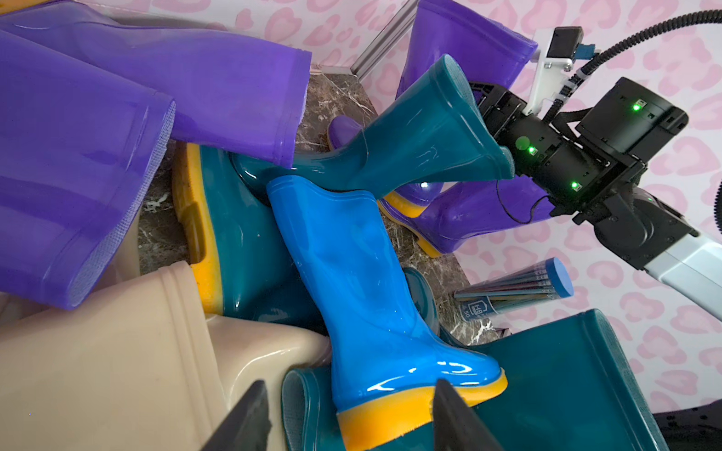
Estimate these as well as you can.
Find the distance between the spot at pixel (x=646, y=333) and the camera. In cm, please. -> Around 66.2 cm
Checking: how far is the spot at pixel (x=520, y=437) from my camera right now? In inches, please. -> Around 14.9 in
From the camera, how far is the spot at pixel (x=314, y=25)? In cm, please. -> Around 56.7 cm
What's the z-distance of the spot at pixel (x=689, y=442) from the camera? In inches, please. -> Around 14.0 in
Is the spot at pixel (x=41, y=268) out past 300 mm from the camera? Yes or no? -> No
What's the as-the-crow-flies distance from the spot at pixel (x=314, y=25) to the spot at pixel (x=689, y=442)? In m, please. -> Around 0.759 m
